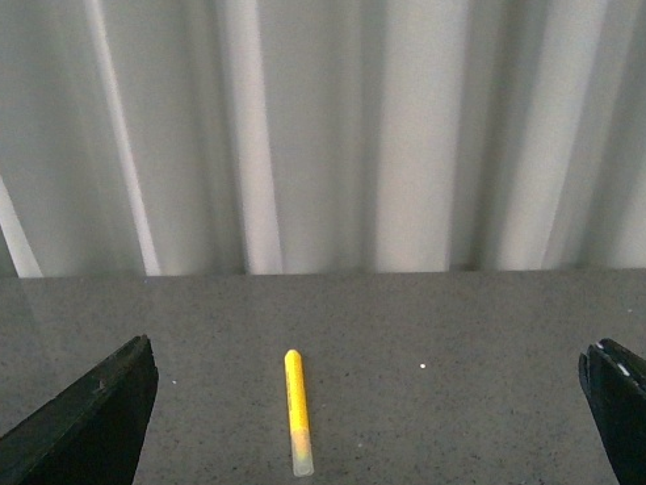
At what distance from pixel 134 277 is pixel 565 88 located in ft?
1.77

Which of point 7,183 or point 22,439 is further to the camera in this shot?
point 7,183

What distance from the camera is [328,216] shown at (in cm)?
66.1

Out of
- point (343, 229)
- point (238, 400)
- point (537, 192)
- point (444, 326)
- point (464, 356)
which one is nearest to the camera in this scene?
point (238, 400)

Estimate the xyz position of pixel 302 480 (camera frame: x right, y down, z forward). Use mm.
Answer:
(-16, 182, 401)

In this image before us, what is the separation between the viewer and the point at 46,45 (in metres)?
0.56

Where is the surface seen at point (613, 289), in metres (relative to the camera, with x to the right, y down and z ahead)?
(0.339, 0.055, 0.609)

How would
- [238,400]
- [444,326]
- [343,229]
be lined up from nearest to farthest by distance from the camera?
[238,400] < [444,326] < [343,229]

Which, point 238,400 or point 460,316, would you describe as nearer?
point 238,400

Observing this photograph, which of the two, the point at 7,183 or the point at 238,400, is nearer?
the point at 238,400

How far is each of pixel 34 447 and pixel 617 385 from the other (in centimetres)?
9.1

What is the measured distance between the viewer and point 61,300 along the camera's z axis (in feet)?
2.01

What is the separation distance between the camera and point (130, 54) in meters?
0.52

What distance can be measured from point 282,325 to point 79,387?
487 mm

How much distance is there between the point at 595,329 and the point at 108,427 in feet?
1.88

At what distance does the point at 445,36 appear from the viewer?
51.6 centimetres

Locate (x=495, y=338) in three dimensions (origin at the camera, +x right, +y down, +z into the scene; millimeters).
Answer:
(178, 99, 539)

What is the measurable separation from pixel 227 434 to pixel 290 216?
0.907 feet

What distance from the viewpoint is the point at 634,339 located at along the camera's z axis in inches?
21.16

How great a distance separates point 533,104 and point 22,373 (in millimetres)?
598

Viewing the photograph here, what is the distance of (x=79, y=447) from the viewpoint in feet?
0.24

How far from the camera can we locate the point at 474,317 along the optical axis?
22.44 inches

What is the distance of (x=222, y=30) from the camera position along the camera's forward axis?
0.53 meters
